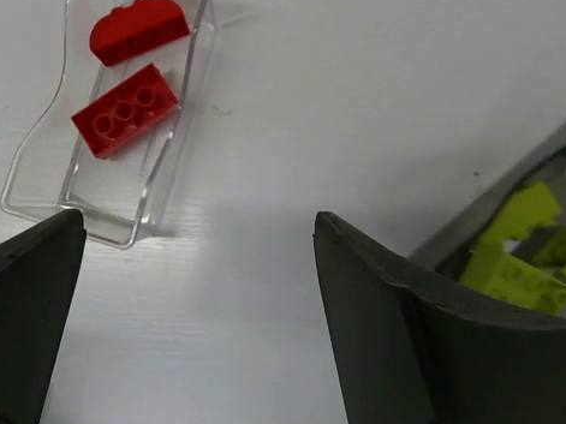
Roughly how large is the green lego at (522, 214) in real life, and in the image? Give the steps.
Physical size: about 4.2 cm
Edge pixels: (485, 232), (555, 199)
Apparent size = sqrt((555 - 485)^2 + (232 - 199)^2) = 77 px
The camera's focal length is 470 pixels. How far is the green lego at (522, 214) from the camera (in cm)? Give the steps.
Distance from the camera = focal length * physical size / apparent size = 470 * 4.2 / 77 = 25.6 cm
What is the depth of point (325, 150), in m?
0.307
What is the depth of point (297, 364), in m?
0.293
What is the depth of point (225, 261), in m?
0.305
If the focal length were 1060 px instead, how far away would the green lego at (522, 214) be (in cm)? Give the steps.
Distance from the camera = focal length * physical size / apparent size = 1060 * 4.2 / 77 = 57.8 cm
